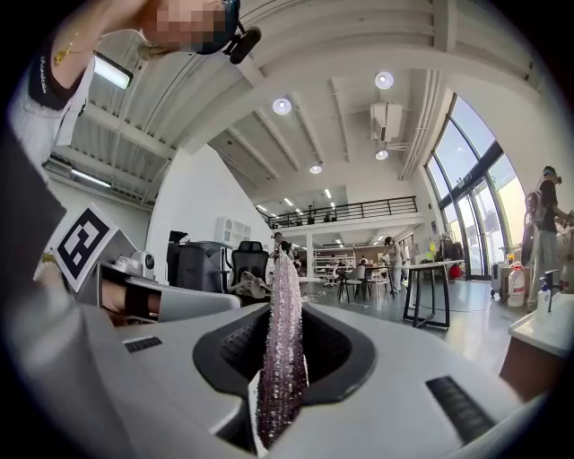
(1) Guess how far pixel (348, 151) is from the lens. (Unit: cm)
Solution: I'd say 558.9 cm.
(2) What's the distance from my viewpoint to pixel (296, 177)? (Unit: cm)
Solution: It's 715.5 cm away.
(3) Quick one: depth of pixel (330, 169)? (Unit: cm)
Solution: The depth is 662.6 cm.
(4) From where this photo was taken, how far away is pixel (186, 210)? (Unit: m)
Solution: I'd estimate 2.241 m.
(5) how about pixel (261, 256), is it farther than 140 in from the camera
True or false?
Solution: false
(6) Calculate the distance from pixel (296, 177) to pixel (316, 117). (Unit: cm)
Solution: The distance is about 331.7 cm.
